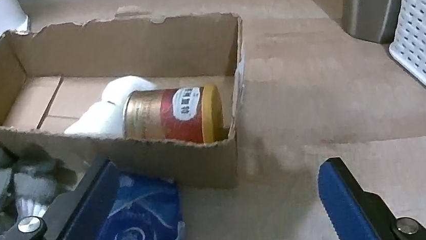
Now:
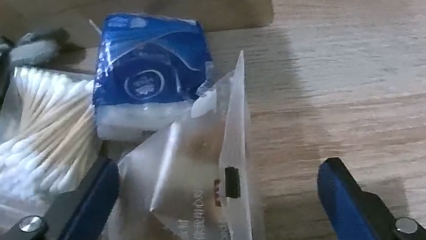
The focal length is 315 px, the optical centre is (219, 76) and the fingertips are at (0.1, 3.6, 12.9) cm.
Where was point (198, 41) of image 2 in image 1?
[174, 201]
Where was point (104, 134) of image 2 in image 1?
out of view
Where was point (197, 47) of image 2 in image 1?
[173, 208]
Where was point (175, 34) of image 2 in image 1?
[155, 195]
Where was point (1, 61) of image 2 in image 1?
[10, 194]
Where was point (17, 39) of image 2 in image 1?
[19, 158]
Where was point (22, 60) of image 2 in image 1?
[28, 195]
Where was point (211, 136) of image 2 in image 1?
out of view
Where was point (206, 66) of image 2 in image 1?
[178, 225]
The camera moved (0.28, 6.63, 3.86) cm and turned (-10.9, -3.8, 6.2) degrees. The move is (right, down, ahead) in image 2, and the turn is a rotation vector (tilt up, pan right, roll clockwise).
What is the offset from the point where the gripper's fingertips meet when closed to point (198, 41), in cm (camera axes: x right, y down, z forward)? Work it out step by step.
In image 1: (174, 201)
Lens distortion: too large to triangulate
Estimated depth ≈ 17.1 cm
Right of the camera = (x - centre x) · depth / focal length = (198 - 219) · 17.1 / 315 = -1.1 cm
Down from the camera = (y - centre y) · depth / focal length = (41 - 76) · 17.1 / 315 = -1.9 cm
Offset = (right, down, depth) - fingertips = (-1.1, -1.9, 17.1) - (0.1, 3.6, 12.9) = (-1.2, -5.5, 4.2) cm
Between the fingers? no
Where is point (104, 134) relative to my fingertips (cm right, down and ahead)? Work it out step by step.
In image 1: out of view, so can't triangulate
Estimated depth ≈ 13.6 cm
Right of the camera ≈ -5.3 cm
Down from the camera ≈ 2.6 cm
Offset = (right, down, depth) - fingertips = (-5.3, 2.6, 13.6) - (0.1, 3.6, 12.9) = (-5.4, -1.0, 0.7) cm
Between the fingers? no
